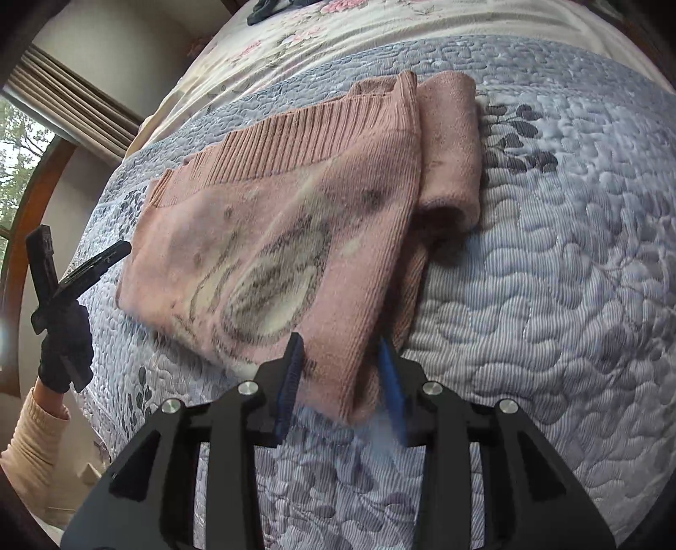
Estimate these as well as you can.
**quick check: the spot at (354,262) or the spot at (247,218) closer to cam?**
the spot at (354,262)

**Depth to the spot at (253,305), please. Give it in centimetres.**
16.4 centimeters

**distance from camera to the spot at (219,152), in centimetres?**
25.8 centimeters

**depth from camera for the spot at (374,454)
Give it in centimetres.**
12.1 centimeters

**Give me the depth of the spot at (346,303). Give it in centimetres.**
12.9 centimeters

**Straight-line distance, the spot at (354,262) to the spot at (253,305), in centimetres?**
7.4 centimeters

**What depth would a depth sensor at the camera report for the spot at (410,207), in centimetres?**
13.6 centimeters

